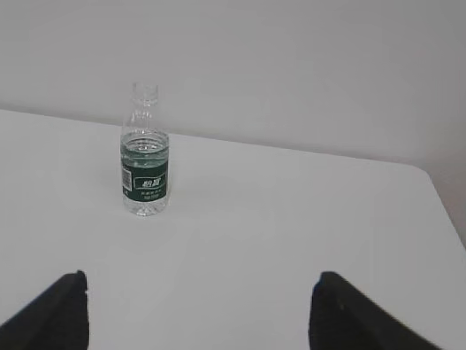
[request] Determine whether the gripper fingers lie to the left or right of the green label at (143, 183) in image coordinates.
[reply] right
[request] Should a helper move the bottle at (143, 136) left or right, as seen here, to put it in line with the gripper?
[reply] right
